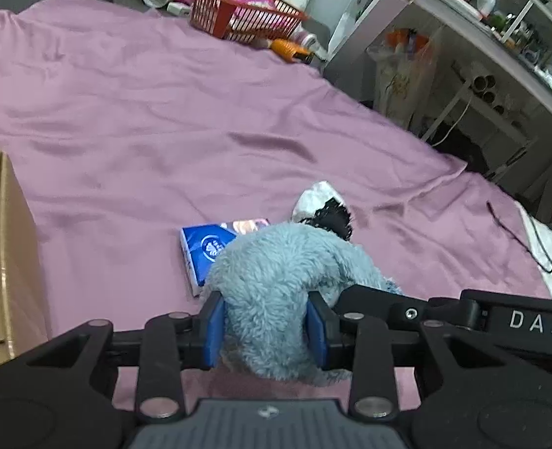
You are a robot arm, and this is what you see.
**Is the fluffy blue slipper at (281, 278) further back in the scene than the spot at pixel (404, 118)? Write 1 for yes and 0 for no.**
0

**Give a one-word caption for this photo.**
Gripping

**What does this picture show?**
A black gripper with blue fingertips is holding a fluffy light blue item above a surface covered in pinkish-purple cloth, with a few other things lying nearby.

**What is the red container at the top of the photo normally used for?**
Holding or carrying things

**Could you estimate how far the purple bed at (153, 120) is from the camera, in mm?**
347 millimeters

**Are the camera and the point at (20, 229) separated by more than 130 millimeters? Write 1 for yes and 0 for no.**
1

